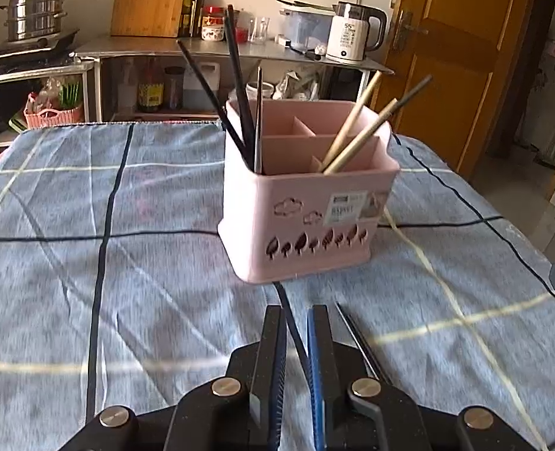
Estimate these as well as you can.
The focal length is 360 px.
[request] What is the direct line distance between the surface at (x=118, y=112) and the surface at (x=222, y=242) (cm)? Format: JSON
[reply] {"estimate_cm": 135}
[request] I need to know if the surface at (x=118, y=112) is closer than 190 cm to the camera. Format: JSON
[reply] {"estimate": true}
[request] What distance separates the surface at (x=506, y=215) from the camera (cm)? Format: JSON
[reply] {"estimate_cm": 204}
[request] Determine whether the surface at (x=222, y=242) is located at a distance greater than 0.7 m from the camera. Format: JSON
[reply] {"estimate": false}
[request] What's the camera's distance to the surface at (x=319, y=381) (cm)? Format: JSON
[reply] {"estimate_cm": 8}
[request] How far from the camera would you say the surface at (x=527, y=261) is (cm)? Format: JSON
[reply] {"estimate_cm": 40}
